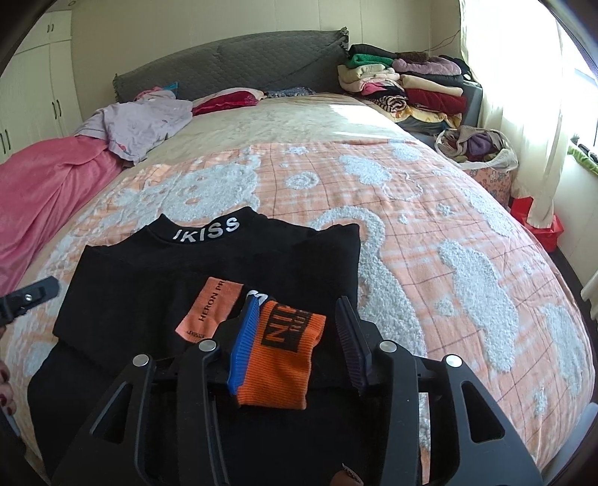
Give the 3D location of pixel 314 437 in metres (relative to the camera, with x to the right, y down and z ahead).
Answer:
(0.012, 0.132, 0.117)

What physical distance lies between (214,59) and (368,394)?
7.058 feet

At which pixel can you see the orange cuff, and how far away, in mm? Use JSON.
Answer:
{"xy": [282, 359], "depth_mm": 150}

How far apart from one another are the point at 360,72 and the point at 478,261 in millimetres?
1529

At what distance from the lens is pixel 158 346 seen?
157 millimetres

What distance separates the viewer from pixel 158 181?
0.456 meters

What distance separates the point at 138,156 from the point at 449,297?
2.990 ft

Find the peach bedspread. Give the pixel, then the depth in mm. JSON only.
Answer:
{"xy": [429, 231], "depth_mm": 278}

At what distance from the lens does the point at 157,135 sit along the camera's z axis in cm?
74.0

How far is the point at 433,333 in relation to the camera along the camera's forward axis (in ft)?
0.554

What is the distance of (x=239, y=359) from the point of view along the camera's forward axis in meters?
0.077

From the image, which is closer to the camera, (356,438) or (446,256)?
(356,438)

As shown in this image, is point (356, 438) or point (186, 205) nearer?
point (356, 438)

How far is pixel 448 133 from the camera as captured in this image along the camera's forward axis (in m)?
1.116

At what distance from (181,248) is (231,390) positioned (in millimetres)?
240

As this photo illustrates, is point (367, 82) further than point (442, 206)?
Yes

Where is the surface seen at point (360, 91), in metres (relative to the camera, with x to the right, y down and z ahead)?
(0.422, -1.038, 1.250)

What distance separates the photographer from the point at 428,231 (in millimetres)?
279

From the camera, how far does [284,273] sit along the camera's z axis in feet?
0.735
